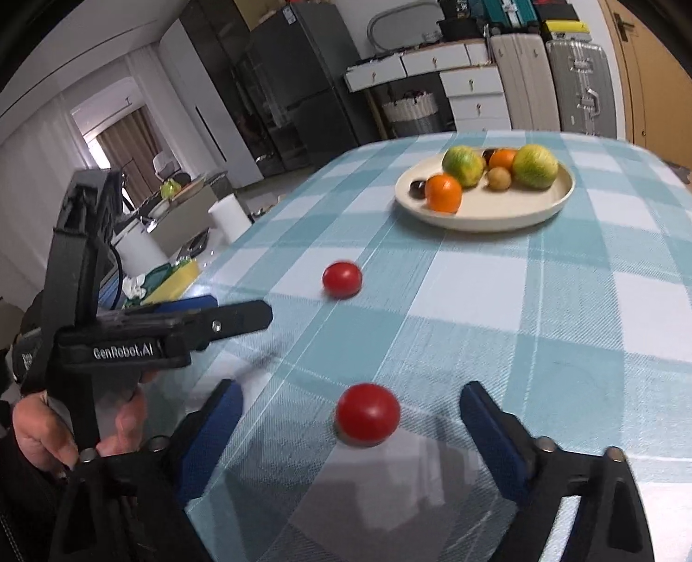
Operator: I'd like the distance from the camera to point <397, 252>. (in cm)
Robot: Roughly 27.5 cm.
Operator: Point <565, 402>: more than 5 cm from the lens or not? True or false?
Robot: true
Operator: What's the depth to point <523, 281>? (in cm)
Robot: Depth: 19.0 cm.
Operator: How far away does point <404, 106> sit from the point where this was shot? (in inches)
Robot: Somewhere near 64.1 in.
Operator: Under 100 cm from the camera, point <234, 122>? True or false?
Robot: false
